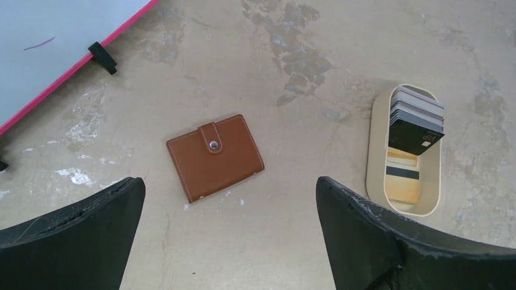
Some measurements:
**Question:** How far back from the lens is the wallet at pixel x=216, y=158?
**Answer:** 0.361 meters

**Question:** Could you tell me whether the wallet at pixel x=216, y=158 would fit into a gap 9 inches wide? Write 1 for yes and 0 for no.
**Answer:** 1

